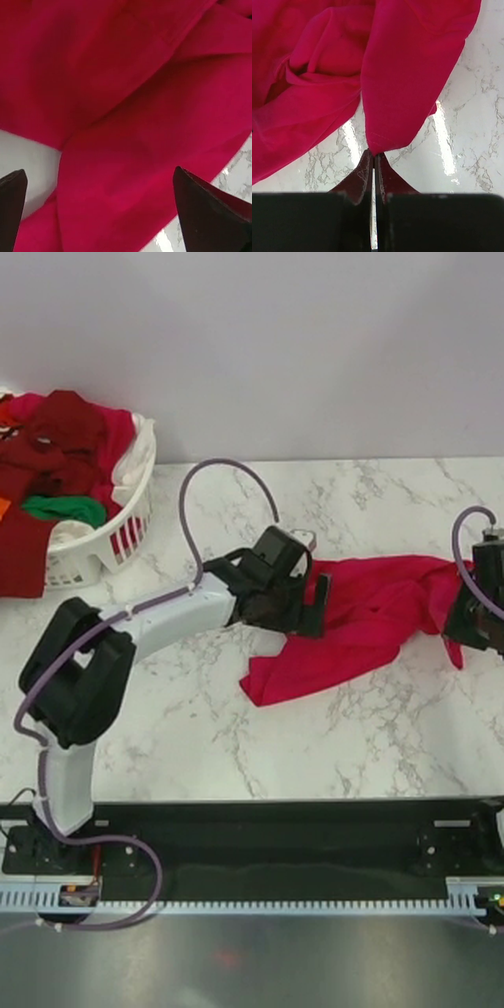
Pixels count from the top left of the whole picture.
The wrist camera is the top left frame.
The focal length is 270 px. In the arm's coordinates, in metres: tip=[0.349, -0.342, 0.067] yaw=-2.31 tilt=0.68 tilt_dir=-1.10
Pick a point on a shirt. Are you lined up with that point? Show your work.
Shirt: at (118, 113)
Where the gripper would land, going straight down: (83, 156)
Error right in the image ≈ 0.025 m
Error up in the image ≈ 0.028 m
Image right, in the arm's axes = (cos(yaw), sin(yaw)) = (cos(-2.31), sin(-2.31)) = (-0.674, -0.739)
Image up, in the arm's axes = (-sin(yaw), cos(yaw)) = (0.739, -0.674)
Move = error right × image right + error up × image up = 0.025 × (-0.674, -0.739) + 0.028 × (0.739, -0.674) = (0.004, -0.037) m
Goal = tip + move = (0.349, -0.342) + (0.004, -0.037) = (0.353, -0.379) m
Distance to move = √(0.004² + (-0.037)²) = 0.037 m
Lined up (within 0.02 m)? 0.037 ≥ 0.02, so no
